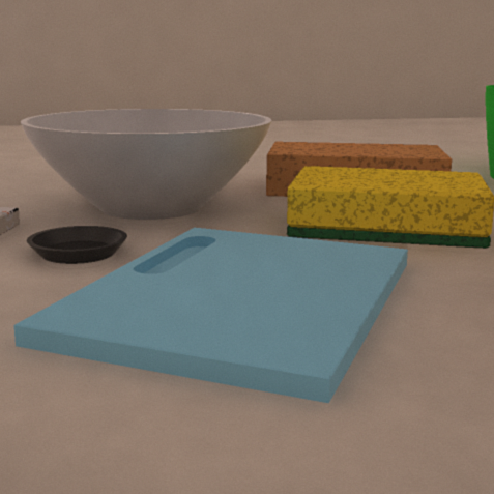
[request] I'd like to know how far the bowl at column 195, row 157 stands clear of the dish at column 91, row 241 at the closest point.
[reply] 3 cm
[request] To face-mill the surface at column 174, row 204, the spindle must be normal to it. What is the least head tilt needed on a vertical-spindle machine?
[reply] 44°
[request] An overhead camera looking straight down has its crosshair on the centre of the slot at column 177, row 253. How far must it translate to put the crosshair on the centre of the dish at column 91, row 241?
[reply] 6 cm
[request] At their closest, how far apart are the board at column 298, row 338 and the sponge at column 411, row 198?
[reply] 3 cm
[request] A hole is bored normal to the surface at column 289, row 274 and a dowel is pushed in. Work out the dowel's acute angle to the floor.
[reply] 90°
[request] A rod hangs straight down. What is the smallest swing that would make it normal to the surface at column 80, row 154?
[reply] 59°
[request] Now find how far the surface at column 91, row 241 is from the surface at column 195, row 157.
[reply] 8 cm
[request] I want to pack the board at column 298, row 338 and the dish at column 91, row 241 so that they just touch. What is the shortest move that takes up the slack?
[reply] 2 cm
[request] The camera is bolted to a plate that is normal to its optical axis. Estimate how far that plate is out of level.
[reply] 74°
